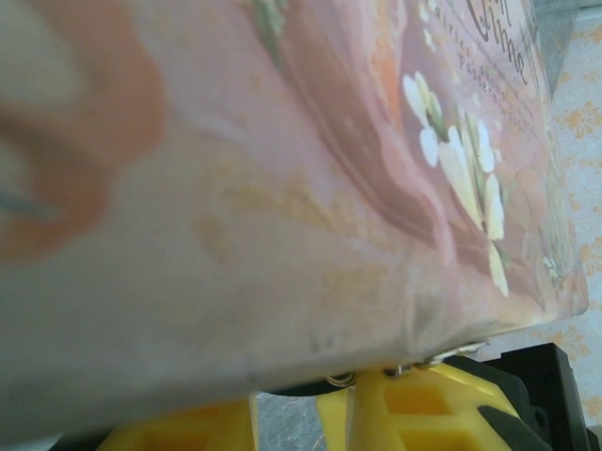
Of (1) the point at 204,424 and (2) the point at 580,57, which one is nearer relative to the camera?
(1) the point at 204,424

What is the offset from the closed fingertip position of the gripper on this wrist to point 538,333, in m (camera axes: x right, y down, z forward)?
(0.386, 0.136, 0.492)

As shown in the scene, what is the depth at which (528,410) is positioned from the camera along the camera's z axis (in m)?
0.133

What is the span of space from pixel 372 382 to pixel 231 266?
0.143 feet

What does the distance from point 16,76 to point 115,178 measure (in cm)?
1.3

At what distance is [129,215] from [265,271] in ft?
0.057

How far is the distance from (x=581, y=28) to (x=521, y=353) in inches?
27.60

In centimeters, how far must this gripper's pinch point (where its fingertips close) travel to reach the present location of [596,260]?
64.7

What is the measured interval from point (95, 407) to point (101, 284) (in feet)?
0.042

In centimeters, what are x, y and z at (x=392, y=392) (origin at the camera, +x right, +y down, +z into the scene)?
(1.9, 3.2, 7.1)

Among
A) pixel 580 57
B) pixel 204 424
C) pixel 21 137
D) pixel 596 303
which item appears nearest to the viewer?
pixel 21 137

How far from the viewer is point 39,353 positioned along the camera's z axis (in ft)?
0.114

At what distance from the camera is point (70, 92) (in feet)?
0.124

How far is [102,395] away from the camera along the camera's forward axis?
3.7cm

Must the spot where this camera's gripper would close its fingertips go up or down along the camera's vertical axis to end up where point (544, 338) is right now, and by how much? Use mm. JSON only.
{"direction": "down", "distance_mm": 143}

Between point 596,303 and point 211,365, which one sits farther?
point 596,303

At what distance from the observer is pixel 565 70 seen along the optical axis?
0.618 m

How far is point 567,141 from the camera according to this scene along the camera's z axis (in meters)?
0.603

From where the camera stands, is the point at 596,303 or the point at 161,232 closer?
the point at 161,232

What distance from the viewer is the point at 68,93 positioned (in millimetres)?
38

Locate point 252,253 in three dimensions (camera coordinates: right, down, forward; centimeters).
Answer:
(-0.5, 0.3, 4.6)

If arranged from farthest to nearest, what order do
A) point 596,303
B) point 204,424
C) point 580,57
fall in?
point 580,57
point 596,303
point 204,424

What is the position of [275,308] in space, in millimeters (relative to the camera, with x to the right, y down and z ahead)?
(-3, 10, 47)

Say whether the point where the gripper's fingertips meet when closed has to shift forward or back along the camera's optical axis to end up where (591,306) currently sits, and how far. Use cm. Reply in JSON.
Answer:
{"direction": "forward", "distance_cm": 45.6}

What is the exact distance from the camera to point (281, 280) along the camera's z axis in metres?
0.048

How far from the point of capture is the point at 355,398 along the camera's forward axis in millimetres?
66

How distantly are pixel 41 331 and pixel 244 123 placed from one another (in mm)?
32
